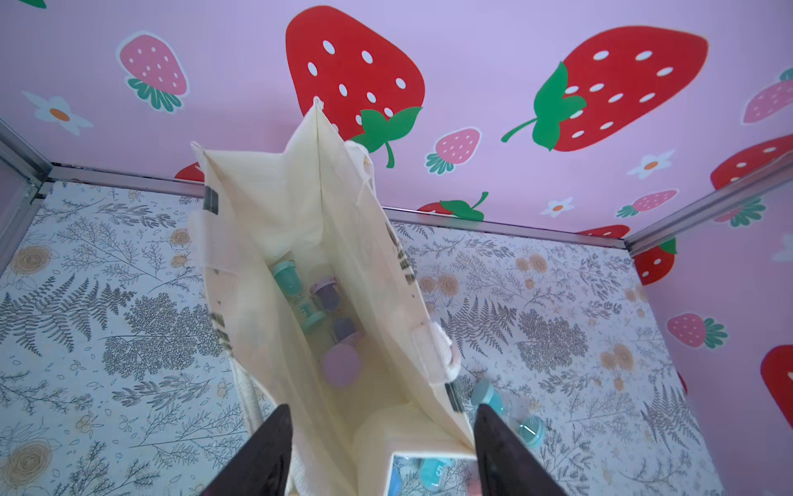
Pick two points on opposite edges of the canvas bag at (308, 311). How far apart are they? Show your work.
True span ≈ 13.2 cm
Edge pixels: (221, 344), (412, 273)
Span in pixels = √((412 - 221)² + (344 - 273)²) = 204 px
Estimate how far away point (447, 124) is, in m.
0.391
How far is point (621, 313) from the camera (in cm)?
54.9
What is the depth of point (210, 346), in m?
0.380
